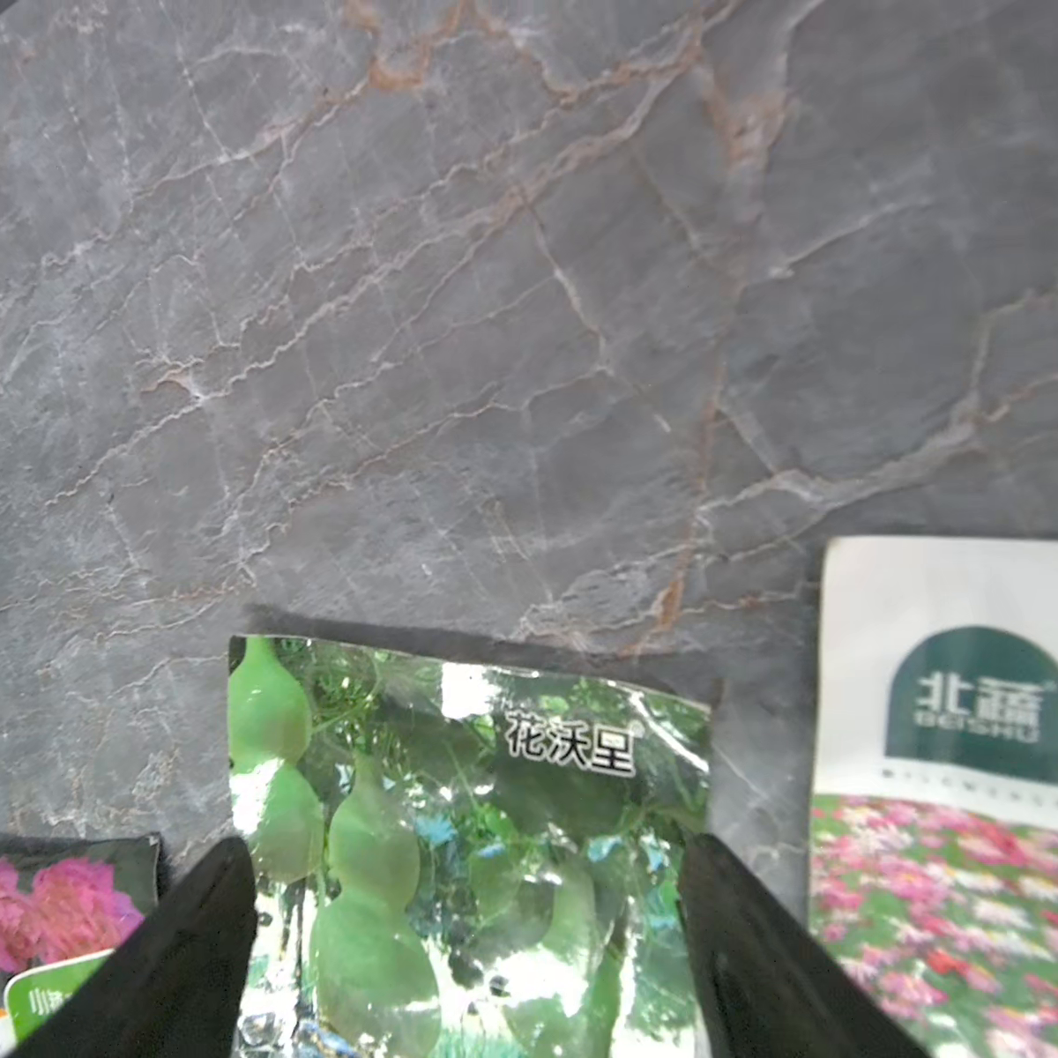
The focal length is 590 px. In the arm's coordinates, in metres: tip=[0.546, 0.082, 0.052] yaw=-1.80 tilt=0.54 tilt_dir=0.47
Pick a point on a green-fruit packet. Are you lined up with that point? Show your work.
Green-fruit packet: at (466, 823)
Spot straight below the gripper: (534, 767)
Gap right in the image ≈ -0.017 m
Gap up in the image ≈ -0.016 m
Image right, in the arm's axes = (cos(yaw), sin(yaw)) = (cos(-1.80), sin(-1.80)) = (-0.227, -0.974)
Image up, in the arm's axes = (-sin(yaw), cos(yaw)) = (0.974, -0.227)
Move = gap right · image right + gap up · image up = -0.017 · (-0.227, -0.974) + (-0.016) · (0.974, -0.227) = (-0.012, 0.020) m
New position = tip + move = (0.546, 0.082) + (-0.012, 0.020) = (0.534, 0.102) m
Length of the move = √((-0.012)² + 0.020²) = 0.023 m
Lined up (within 0.02 m)? 0.023 ≥ 0.02, so no
